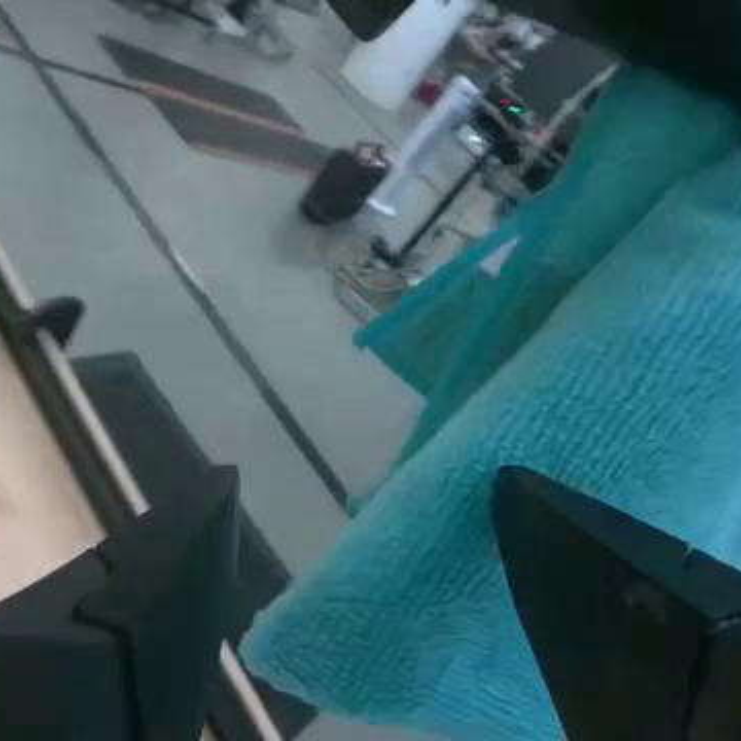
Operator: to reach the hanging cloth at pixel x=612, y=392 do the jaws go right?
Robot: Yes.
